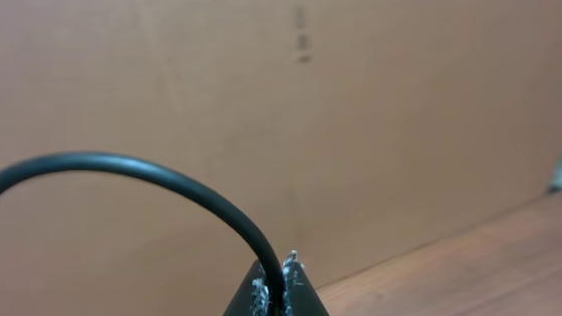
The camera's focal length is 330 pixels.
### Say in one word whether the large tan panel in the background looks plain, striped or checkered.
Plain

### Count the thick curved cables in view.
One cable

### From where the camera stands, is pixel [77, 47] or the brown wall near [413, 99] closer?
Pixel [77, 47]

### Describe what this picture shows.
A dark, curved cable arches in from the left to a dark gripper at the bottom edge, in front of a blurry, plain tan panel and a brown surface.

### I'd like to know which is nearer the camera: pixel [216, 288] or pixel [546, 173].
Pixel [216, 288]

